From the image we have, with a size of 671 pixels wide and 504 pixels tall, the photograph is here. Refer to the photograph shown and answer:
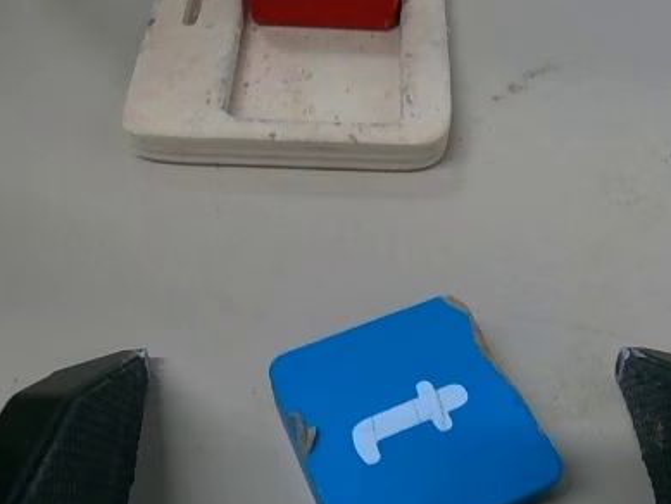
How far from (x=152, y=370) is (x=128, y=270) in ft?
0.06

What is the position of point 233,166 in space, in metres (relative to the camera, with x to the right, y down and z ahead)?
(-0.018, -0.015, 0.120)

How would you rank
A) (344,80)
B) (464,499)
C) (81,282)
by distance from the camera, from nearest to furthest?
(464,499) → (81,282) → (344,80)

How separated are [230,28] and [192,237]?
1.93 inches

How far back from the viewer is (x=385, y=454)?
8.8 cm

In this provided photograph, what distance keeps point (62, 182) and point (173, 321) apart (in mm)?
36

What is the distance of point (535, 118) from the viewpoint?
0.422ft

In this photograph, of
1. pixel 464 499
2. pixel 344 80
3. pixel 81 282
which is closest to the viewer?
pixel 464 499

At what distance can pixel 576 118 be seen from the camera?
0.13 metres

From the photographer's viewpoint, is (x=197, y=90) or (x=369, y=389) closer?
(x=369, y=389)

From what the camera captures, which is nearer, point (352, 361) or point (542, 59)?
point (352, 361)

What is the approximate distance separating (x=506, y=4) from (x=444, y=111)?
3.9 cm

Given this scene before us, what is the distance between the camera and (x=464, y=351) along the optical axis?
9.7cm

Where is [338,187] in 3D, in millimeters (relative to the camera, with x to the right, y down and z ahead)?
(1, -11, 118)

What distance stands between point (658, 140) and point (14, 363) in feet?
0.38

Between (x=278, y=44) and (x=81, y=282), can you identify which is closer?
(x=81, y=282)

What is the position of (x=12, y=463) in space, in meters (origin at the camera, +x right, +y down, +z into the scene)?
(-0.031, 0.021, 0.064)

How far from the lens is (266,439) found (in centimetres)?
9.2

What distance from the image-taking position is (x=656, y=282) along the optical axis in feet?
0.36

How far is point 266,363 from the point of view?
9.9 cm

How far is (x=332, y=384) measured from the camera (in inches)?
3.70

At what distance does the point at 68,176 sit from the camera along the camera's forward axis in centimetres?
11.9

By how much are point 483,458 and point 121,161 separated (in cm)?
7.9
